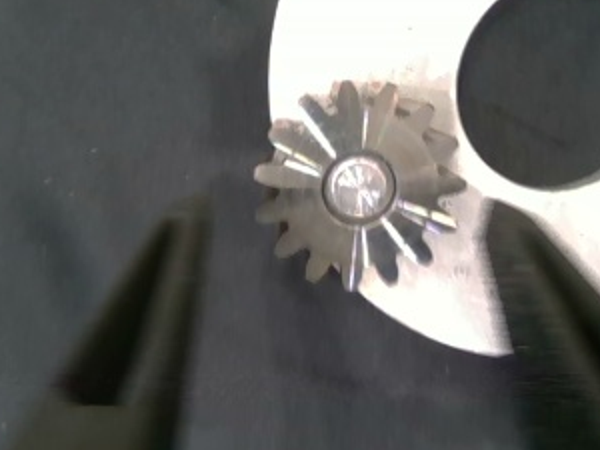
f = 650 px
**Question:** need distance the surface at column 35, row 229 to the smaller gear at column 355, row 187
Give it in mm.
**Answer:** About 91 mm apart.

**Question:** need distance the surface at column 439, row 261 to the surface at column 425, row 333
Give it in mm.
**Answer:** About 19 mm apart.

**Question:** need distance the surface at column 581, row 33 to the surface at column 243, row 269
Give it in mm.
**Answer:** About 103 mm apart.

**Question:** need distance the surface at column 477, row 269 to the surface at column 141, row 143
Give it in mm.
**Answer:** About 90 mm apart.

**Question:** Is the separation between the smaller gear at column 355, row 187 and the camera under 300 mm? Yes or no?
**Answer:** Yes

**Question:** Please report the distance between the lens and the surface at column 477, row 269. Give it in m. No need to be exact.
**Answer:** Looks like 0.16 m.

